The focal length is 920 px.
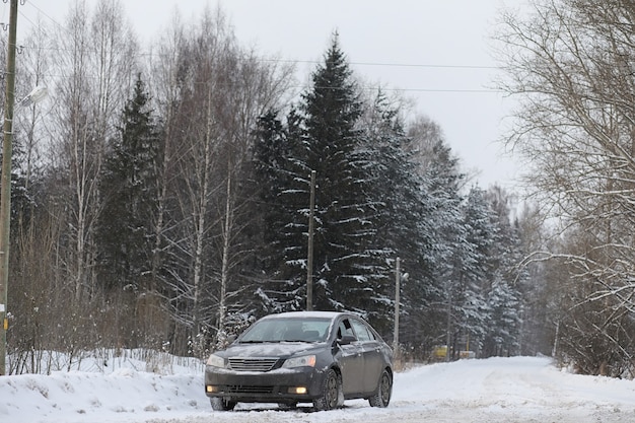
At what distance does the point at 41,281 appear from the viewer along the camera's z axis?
52.4ft

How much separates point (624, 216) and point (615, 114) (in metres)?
3.07

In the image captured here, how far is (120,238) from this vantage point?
42.8m

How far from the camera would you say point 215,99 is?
136 ft

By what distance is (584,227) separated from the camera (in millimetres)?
22109

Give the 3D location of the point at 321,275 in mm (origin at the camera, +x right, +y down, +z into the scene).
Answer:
(165, 2965, 42562)

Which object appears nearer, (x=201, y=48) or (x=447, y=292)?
(x=201, y=48)

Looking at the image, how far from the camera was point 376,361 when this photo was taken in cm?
1612

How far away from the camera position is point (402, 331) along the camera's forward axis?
5784 cm

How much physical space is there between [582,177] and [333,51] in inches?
1034

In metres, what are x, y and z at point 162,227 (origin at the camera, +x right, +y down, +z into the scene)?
(-7.24, 0.76, 42.94)

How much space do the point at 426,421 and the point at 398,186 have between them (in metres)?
40.7

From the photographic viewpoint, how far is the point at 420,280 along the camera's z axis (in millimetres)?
56500

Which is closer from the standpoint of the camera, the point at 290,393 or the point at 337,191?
the point at 290,393

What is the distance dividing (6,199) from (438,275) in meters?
51.0

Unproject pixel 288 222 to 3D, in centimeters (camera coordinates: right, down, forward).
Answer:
(-138, 53, 4378)

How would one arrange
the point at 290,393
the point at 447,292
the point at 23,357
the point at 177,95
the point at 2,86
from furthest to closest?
the point at 447,292
the point at 177,95
the point at 2,86
the point at 23,357
the point at 290,393

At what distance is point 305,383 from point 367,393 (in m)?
2.40

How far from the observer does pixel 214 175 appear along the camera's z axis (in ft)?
139

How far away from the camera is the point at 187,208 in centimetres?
4238

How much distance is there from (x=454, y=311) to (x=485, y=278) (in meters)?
6.73

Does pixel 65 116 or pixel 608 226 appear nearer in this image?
pixel 608 226

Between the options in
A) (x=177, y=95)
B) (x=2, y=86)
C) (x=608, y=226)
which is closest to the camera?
(x=608, y=226)
